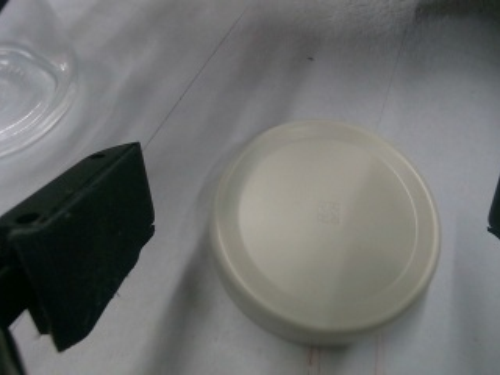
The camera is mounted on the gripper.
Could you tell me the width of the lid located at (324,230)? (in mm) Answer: 82 mm wide.
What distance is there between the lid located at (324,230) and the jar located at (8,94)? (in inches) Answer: Around 6.1 in.
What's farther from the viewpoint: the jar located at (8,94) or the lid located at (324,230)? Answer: The farther one is the jar.
